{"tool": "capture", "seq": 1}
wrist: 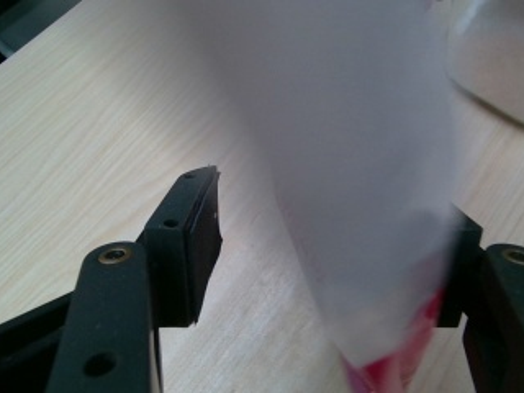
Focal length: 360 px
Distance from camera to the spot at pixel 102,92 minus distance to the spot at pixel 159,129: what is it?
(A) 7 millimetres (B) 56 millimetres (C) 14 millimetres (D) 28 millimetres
(B) 56 millimetres
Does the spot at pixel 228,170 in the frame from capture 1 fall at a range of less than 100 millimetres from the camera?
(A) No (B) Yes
(A) No
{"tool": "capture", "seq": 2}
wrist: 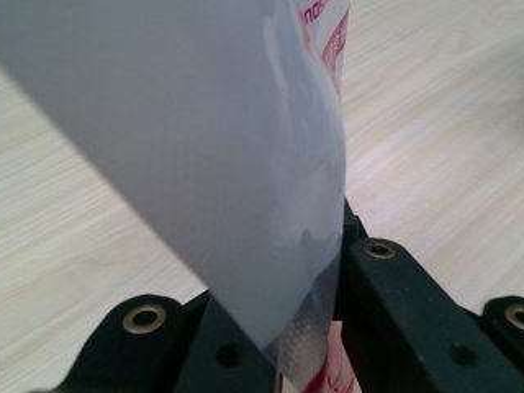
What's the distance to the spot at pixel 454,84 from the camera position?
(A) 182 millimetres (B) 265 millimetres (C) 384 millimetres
(B) 265 millimetres
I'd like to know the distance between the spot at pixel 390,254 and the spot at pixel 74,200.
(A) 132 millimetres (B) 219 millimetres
(B) 219 millimetres
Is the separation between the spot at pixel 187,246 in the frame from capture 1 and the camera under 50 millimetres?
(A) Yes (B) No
(B) No
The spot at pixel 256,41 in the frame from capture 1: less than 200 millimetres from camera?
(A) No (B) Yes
(A) No
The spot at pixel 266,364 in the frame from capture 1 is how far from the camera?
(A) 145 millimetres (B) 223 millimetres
(A) 145 millimetres
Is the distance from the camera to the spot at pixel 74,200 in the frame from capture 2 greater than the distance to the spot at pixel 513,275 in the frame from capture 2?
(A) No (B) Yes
(B) Yes
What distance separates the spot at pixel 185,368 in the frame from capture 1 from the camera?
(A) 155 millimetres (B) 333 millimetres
(A) 155 millimetres
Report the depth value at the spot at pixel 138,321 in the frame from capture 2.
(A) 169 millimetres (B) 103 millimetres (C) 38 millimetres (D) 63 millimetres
(D) 63 millimetres
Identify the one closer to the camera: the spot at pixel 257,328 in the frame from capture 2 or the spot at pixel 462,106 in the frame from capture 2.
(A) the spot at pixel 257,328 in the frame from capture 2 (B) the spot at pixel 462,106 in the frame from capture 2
(A) the spot at pixel 257,328 in the frame from capture 2
